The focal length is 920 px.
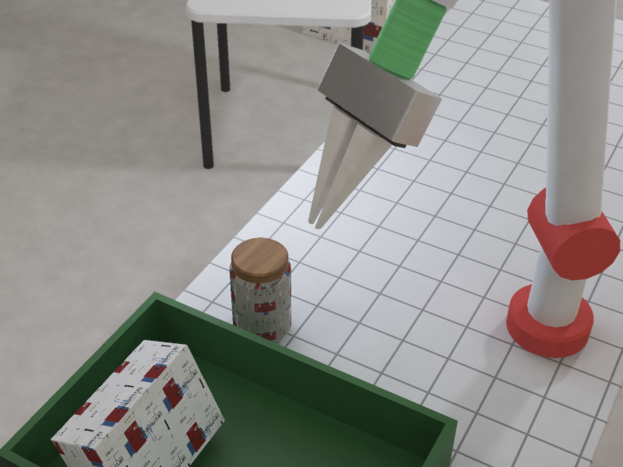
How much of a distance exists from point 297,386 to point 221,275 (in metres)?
0.237

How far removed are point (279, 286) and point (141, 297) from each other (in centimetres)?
108.4

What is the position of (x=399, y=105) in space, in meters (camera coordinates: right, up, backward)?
(0.083, 0.122, -0.874)

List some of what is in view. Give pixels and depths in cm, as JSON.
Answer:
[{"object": "jar", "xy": [261, 288], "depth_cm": 104.5}]

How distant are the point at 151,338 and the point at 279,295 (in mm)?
163

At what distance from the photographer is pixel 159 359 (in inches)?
36.97

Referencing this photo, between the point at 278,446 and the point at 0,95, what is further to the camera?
the point at 0,95

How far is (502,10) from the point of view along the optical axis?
177.1 centimetres

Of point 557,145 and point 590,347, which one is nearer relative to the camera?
point 557,145

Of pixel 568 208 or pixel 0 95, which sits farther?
pixel 0 95

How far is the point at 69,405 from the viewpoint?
38.40 inches

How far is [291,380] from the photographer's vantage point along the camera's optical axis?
40.37 inches

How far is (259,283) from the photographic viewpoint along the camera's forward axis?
3.431ft

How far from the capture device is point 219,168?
8.028 feet

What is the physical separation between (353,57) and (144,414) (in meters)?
0.408

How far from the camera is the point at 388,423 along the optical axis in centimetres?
98.2

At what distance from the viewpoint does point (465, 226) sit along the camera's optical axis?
4.218 ft

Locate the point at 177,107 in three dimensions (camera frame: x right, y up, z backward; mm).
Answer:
(-389, 364, -2665)
